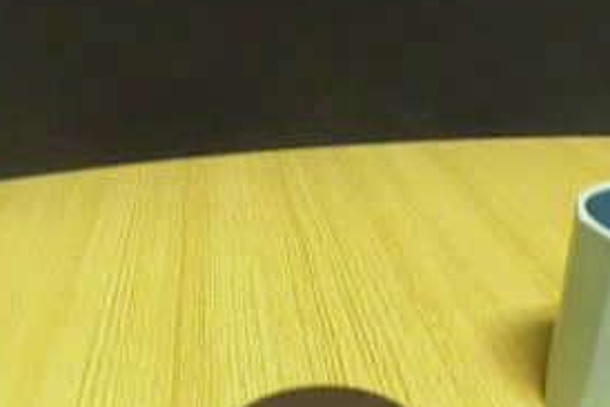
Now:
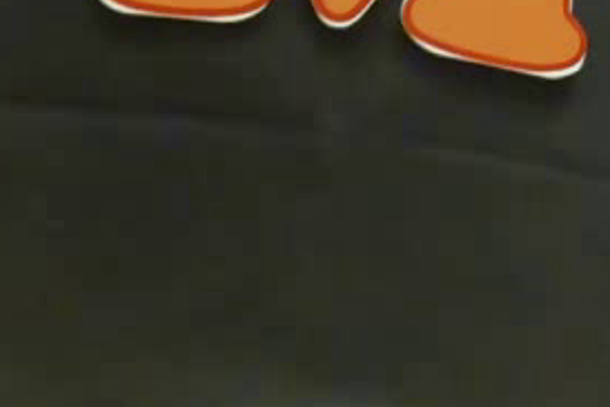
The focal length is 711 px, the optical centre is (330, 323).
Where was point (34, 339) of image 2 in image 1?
[192, 14]
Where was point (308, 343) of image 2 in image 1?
[444, 7]
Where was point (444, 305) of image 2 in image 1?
out of view
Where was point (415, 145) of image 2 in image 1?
out of view
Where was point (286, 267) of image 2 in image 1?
out of view
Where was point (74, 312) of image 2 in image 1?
out of view
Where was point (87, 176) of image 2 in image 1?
out of view
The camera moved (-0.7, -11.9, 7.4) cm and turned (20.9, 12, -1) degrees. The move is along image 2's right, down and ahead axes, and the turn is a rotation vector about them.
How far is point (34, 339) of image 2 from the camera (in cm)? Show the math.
In image 1: (192, 14)
Lens distortion: too large to triangulate
Depth by eye ≈ 56.7 cm
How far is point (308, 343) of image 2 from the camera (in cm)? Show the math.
In image 1: (444, 7)
Lens distortion: too large to triangulate
Depth by eye ≈ 62.4 cm
